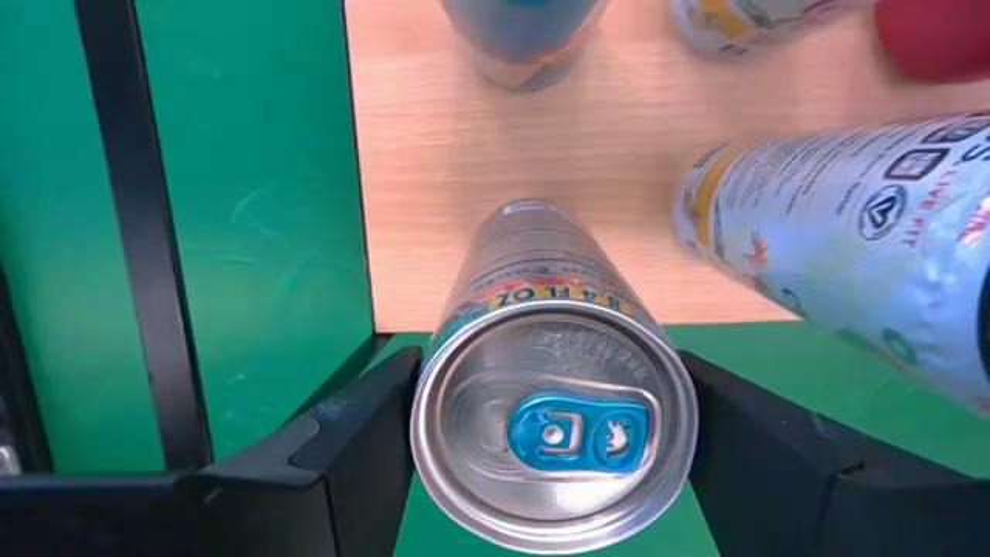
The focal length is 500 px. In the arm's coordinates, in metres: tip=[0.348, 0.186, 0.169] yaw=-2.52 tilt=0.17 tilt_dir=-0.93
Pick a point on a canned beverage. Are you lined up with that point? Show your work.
Canned beverage: pixel (554, 427)
Going straight down, the gripper lands at: (545, 370)
Error right in the image ≈ 0.000 m
Error up in the image ≈ -0.003 m
Image right, in the arm's axes = (cos(yaw), sin(yaw)) = (cos(-2.52), sin(-2.52)) = (-0.813, -0.582)
Image up, in the arm's axes = (-sin(yaw), cos(yaw)) = (0.582, -0.813)
Move = error right × image right + error up × image up = 0.000 × (-0.813, -0.582) + (-0.003) × (0.582, -0.813) = (-0.002, 0.002) m
Target = tip + move = (0.348, 0.186) + (-0.002, 0.002) = (0.346, 0.188) m
Length of the move = √((-0.002)² + 0.002²) = 0.003 m
Lined up (within 0.02 m)? 0.003 < 0.02, so yes
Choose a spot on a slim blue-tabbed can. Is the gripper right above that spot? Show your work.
Slim blue-tabbed can: pixel (523, 36)
Going straight down, the gripper lands at: (545, 370)
Error right in the image ≈ -0.003 m
Error up in the image ≈ 0.076 m
Image right, in the arm's axes = (cos(yaw), sin(yaw)) = (cos(-2.52), sin(-2.52)) = (-0.813, -0.582)
Image up, in the arm's axes = (-sin(yaw), cos(yaw)) = (0.582, -0.813)
Move = error right × image right + error up × image up = -0.003 × (-0.813, -0.582) + 0.076 × (0.582, -0.813) = (0.047, -0.060) m
Target = tip + move = (0.348, 0.186) + (0.047, -0.060) = (0.395, 0.126) m
Length of the move = √(0.047² + (-0.060)²) = 0.076 m
Lined up (within 0.02 m)? 0.076 ≥ 0.02, so no
